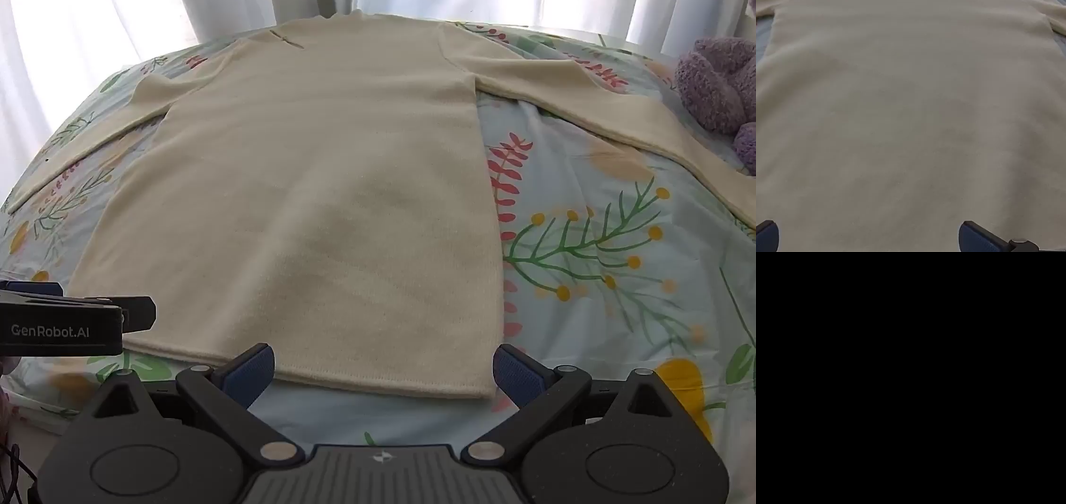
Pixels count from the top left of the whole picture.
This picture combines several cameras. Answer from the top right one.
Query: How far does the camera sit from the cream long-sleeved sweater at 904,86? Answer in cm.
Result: 27.0 cm
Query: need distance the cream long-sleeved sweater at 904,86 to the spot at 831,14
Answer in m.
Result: 0.153 m
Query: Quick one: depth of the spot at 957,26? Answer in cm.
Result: 33.8 cm
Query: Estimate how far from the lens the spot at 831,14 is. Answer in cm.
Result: 33.1 cm
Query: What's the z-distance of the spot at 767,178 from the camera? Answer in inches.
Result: 8.0 in
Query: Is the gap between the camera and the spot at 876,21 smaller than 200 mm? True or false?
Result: false
